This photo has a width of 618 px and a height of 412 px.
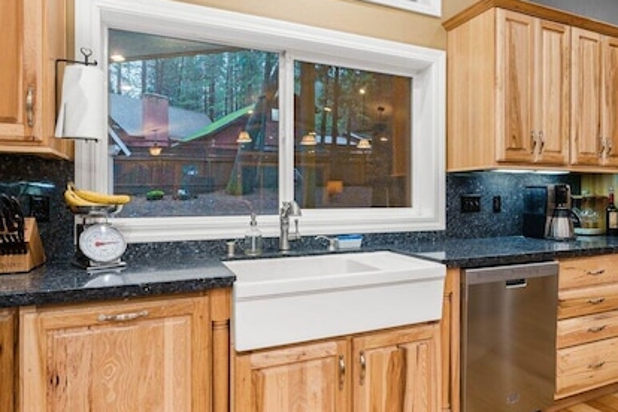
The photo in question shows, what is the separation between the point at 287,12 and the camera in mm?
2417

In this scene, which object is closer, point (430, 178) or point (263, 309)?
point (263, 309)

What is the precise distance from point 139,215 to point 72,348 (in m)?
0.92

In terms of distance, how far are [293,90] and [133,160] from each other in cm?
94

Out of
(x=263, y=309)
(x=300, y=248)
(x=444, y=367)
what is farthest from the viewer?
(x=300, y=248)

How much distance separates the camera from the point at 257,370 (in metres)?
1.68

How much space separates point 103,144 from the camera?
7.03 ft

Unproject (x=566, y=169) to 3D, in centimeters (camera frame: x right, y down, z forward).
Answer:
(163, -23, 275)

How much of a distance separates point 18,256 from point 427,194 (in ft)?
7.04

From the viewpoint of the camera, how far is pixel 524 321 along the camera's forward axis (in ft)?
7.22

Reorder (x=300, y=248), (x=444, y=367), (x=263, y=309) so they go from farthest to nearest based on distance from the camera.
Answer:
(x=300, y=248) > (x=444, y=367) > (x=263, y=309)

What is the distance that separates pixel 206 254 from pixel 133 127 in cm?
73

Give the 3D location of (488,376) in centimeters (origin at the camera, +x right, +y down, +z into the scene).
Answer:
(88, 83, 214)

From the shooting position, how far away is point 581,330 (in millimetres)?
2427

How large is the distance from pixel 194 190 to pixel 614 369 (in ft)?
8.59

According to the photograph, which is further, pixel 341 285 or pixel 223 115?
pixel 223 115

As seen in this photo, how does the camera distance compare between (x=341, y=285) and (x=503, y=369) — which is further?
(x=503, y=369)

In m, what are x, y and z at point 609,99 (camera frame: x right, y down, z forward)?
(2.00, -0.71, 2.86)

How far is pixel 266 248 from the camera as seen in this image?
2379 mm

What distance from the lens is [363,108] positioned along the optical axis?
9.23 ft

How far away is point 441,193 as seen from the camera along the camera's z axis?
2.78 m

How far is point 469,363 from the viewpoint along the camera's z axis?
209 centimetres

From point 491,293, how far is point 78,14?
2.26 m
